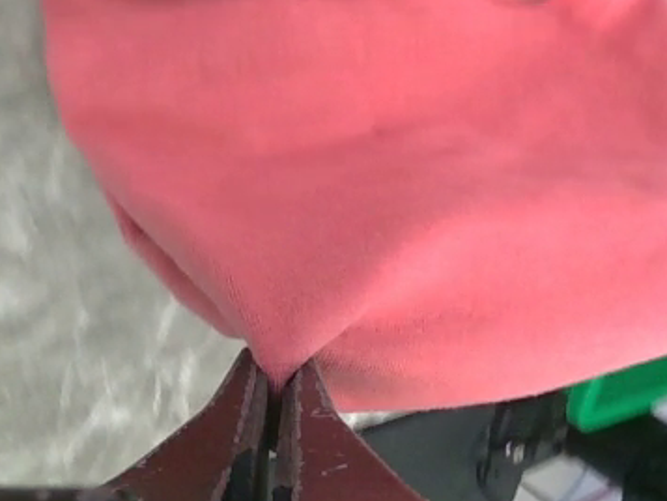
The real-world distance between the point at (167, 421) and the point at (382, 296) is approximately 212 mm.
The depth of the point at (55, 137) is 252 mm.
The range from the camera to the point at (544, 238) is 168 mm.
The camera sees the point at (144, 36) at a depth of 239 mm.
The depth of the point at (643, 371) is 504 mm.
The 3D distance between the point at (643, 371) and the point at (55, 137) comes to 418 mm.
The point at (167, 421) appears at a camera distance of 330 mm.
The 3D distance between the point at (144, 36) and the point at (524, 283) comes to 150 mm.
